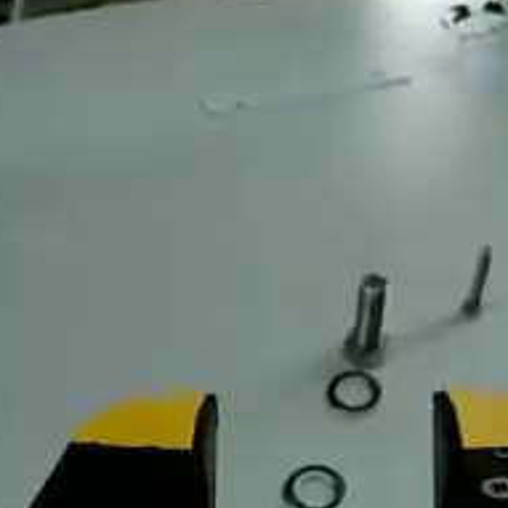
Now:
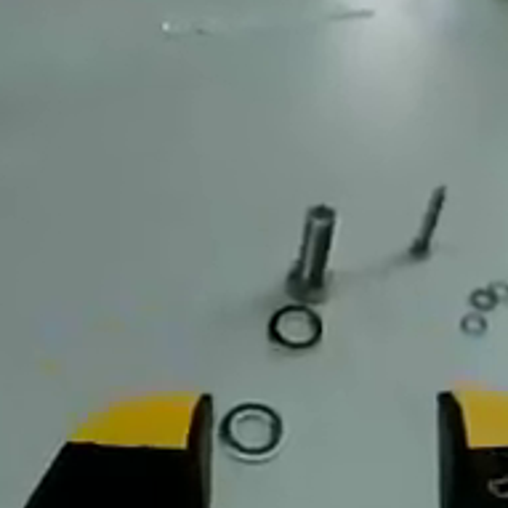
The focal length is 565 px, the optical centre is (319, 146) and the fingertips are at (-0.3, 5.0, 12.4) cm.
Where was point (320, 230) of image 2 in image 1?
[373, 297]
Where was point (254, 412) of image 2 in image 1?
[317, 473]
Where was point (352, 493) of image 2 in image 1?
out of view
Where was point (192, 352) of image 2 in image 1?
[250, 416]
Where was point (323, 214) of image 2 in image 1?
[375, 282]
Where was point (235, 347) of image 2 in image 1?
[294, 412]
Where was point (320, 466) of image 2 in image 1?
out of view
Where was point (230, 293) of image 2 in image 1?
[286, 362]
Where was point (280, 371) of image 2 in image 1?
[340, 433]
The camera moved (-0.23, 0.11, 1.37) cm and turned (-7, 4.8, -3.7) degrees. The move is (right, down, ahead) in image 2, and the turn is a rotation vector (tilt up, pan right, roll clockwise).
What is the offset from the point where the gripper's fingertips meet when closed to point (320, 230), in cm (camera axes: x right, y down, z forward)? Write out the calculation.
In image 1: (373, 297)
Lens distortion: small
With the camera's turn undone = (373, 297) rotated by (7, -4.8, 3.7) degrees = (317, 226)
Shift in y = 226 − 230 = -4 px, too small to triangulate
Estimated depth ≈ 33.4 cm
Right of the camera = (x − centre x) × depth / focal length = (320 − 319) × 33.4 / 565 = 0.1 cm
Down from the camera = (y − centre y) × depth / focal length = (230 − 146) × 33.4 / 565 = 5.0 cm
From the fingertips = (right, down, depth) − fingertips = (0.1, 5.0, 33.4) − (-0.3, 5.0, 12.4) = (0.4, 0.0, 21.0) cm
Between the fingers? no
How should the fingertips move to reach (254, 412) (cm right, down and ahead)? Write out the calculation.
In image 1: (317, 473)
Lens distortion: too large to triangulate
Estimated depth ≈ 29.1 cm
Right of the camera ≈ -3.6 cm
Down from the camera ≈ 14.9 cm
From the fingertips = (right, down, depth) − fingertips = (-3.6, 14.9, 29.1) − (-0.3, 5.0, 12.4) = (-3.3, 9.9, 16.7) cm
Between the fingers? no
